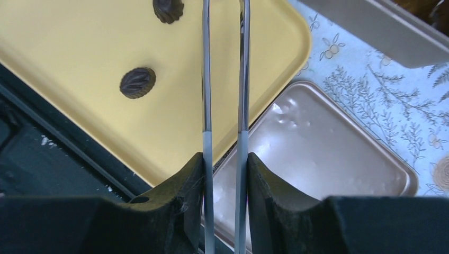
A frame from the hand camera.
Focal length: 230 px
With the chocolate at (137, 82) as the reference, is the yellow tray at (73, 42) down or up on screen?
Answer: Up
Without touching the camera, which way should the chocolate at (137, 82) be moved sideways so that it's centred horizontally in the frame?
Answer: Right
